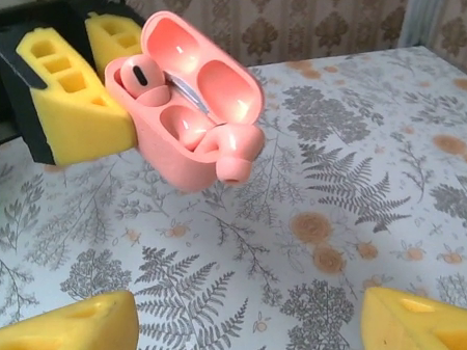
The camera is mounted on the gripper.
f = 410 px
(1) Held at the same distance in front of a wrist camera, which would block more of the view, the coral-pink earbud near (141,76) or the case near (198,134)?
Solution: The case
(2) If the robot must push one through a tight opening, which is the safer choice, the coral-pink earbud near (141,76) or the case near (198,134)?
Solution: The coral-pink earbud
